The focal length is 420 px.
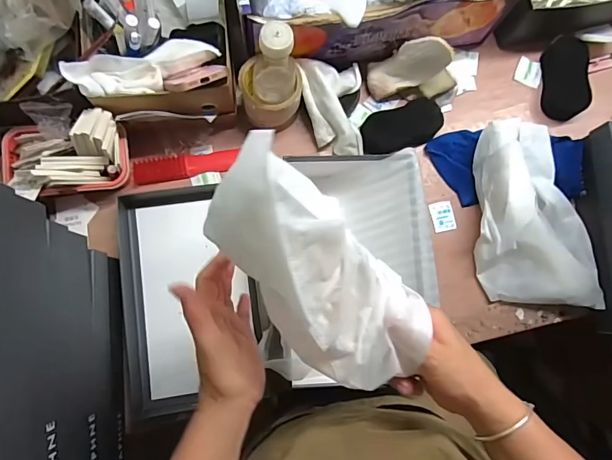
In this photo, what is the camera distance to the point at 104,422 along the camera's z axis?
502mm

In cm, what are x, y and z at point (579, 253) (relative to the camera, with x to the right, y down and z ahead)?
(39.5, 3.3, 60.7)

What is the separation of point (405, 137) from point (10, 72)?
0.565 m

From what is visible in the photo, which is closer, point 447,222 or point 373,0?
point 373,0

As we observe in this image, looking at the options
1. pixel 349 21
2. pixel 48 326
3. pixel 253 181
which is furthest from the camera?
pixel 349 21

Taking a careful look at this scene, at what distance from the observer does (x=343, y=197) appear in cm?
59.6

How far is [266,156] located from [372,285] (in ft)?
0.517

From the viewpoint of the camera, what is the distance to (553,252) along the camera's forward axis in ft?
1.918

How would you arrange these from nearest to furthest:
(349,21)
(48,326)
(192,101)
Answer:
(48,326) < (349,21) < (192,101)

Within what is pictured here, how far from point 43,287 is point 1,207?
0.086 meters

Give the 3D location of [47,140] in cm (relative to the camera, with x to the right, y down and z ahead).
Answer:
(-34.6, -11.9, 56.2)

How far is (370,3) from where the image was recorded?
559 mm

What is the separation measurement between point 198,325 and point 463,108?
0.559m

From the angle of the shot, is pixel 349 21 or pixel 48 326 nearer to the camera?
pixel 48 326

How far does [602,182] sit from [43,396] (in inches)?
28.91

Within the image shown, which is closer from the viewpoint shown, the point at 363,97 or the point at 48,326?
the point at 48,326

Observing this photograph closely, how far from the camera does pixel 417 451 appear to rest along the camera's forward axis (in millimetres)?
350

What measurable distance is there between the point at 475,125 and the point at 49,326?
64.3 cm

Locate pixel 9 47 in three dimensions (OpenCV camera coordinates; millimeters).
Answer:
(-379, -233, 536)

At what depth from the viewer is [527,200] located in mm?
576

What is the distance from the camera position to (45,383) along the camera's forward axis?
0.383 metres

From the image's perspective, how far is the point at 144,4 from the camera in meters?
0.546

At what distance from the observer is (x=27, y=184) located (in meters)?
0.576
